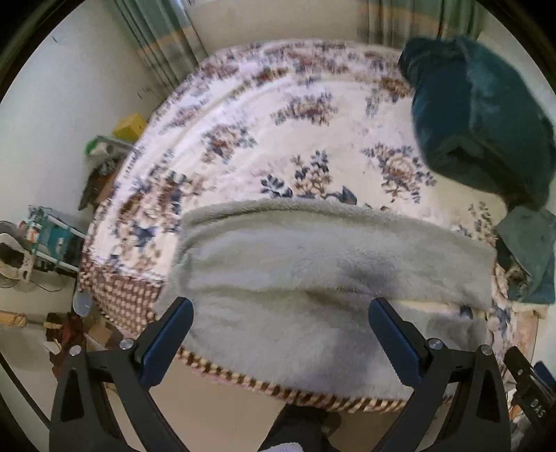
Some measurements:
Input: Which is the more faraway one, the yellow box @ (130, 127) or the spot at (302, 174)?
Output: the yellow box @ (130, 127)
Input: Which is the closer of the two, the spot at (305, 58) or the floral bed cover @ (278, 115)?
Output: the floral bed cover @ (278, 115)
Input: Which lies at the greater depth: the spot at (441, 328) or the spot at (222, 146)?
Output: the spot at (222, 146)
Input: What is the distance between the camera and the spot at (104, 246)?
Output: around 70.6 centimetres
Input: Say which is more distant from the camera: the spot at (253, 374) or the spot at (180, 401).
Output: the spot at (180, 401)
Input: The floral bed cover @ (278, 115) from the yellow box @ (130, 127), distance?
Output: around 148.3 centimetres
